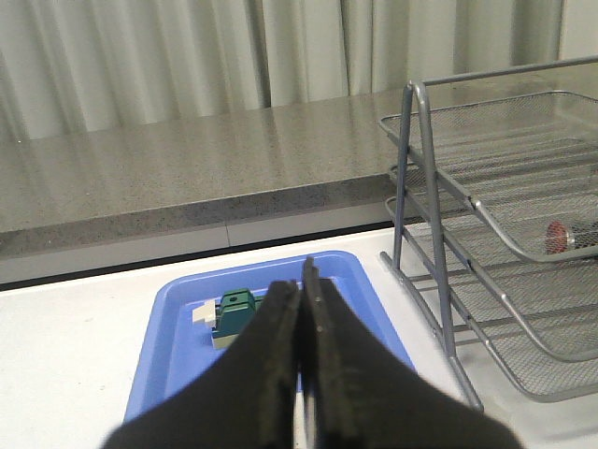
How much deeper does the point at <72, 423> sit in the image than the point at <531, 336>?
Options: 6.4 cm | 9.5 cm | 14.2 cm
14.2 cm
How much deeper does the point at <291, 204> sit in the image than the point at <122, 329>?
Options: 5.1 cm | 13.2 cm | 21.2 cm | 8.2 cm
13.2 cm
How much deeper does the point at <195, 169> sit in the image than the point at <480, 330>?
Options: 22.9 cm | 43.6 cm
43.6 cm
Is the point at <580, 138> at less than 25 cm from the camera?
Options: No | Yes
No
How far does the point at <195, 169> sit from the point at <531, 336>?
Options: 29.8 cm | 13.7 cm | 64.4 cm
64.4 cm
